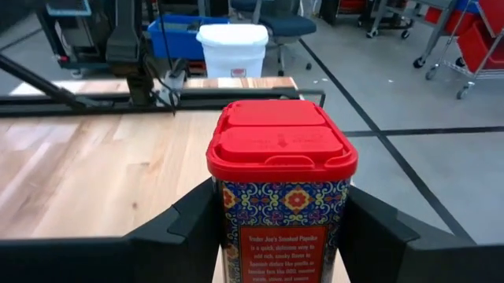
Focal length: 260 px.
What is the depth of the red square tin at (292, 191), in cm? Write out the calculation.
Real size ≈ 3.8 cm
Endpoints: (220, 191), (347, 191)
Size in the image = 347 − 220 = 127 px
Distance from the camera = focal length × real size / size in the image = 260 × 3.8 / 127 = 7.8 cm
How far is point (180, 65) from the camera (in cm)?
72.5
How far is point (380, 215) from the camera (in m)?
0.071
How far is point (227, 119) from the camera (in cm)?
9.8
